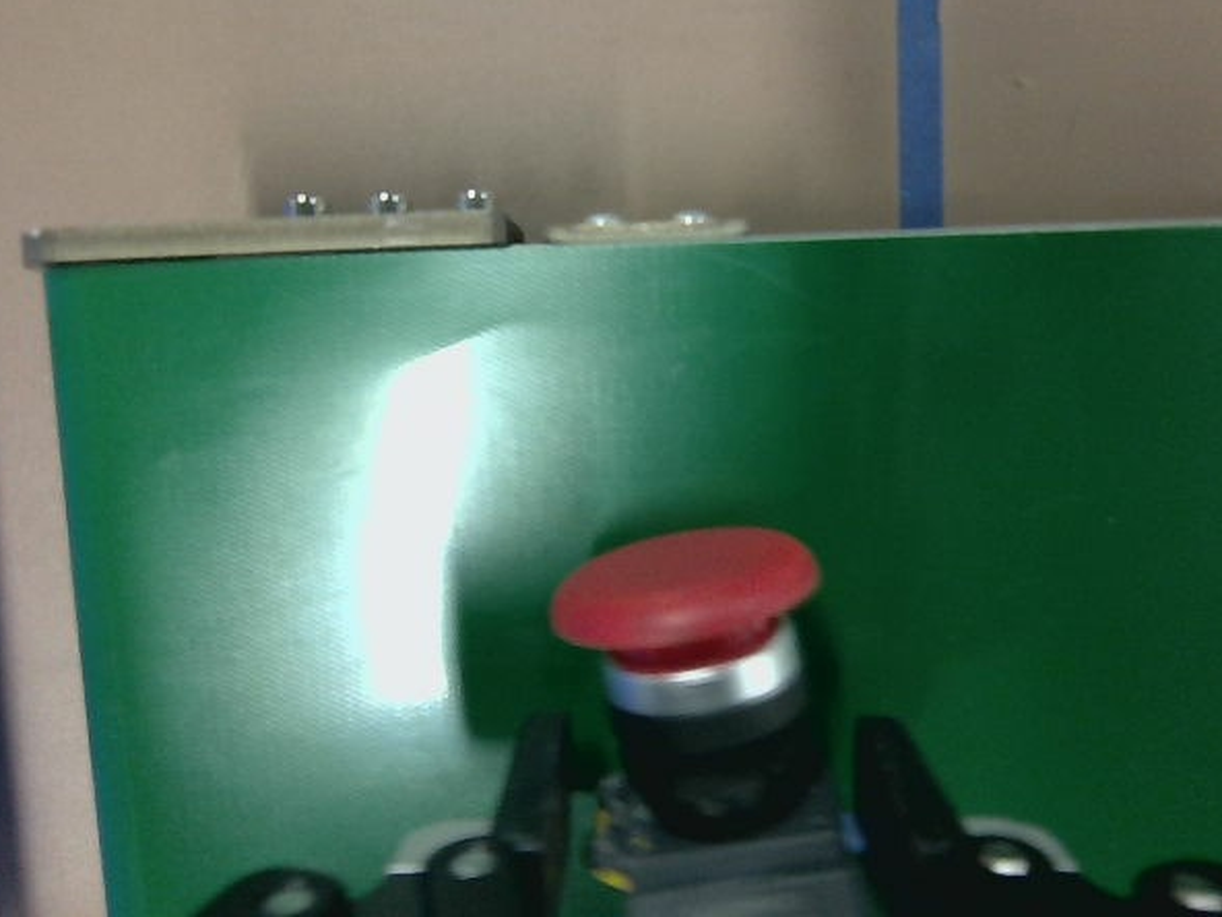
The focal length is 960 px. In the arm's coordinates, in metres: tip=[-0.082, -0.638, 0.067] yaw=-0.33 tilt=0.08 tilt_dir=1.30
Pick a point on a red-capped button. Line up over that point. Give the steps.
Red-capped button: pixel (680, 591)
Spot straight below the gripper: (725, 768)
Gap right in the picture ≈ -0.008 m
Gap up in the picture ≈ 0.035 m
Picture right, in the arm's axes = (cos(yaw), sin(yaw)) = (cos(-0.33), sin(-0.33)) = (0.946, -0.324)
Picture up, in the arm's axes = (-sin(yaw), cos(yaw)) = (0.324, 0.946)
Move = gap right × picture right + gap up × picture up = -0.008 × (0.946, -0.324) + 0.035 × (0.324, 0.946) = (0.004, 0.036) m
New position = tip + move = (-0.082, -0.638) + (0.004, 0.036) = (-0.078, -0.602) m
Length of the move = √(0.004² + 0.036²) = 0.036 m
Lined up before the move (within 0.02 m)? 0.036 ≥ 0.02, so no
